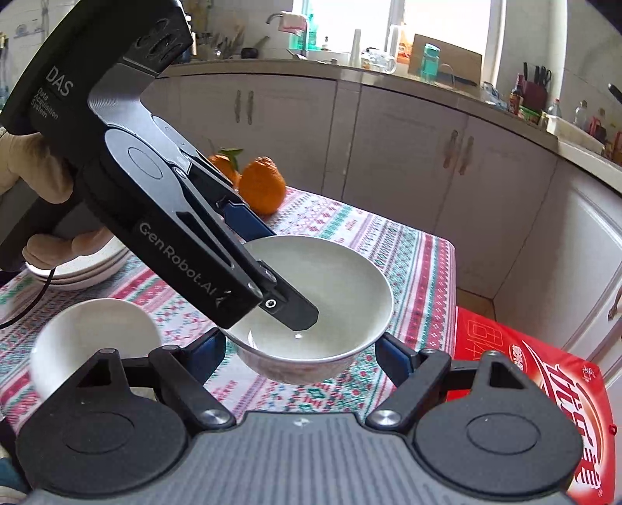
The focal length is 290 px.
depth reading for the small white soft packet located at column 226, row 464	Not found
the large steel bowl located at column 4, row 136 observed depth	Can't see any large steel bowl
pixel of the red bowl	Not in frame
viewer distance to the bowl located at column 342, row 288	19cm
